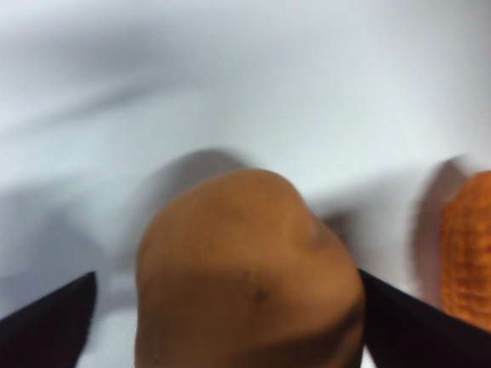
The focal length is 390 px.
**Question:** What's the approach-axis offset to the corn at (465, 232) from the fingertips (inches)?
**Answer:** About 0.5 inches

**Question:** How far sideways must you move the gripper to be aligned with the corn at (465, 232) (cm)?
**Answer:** Right: 8.6 centimetres

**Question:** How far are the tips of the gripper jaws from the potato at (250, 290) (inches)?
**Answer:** About 1.7 inches

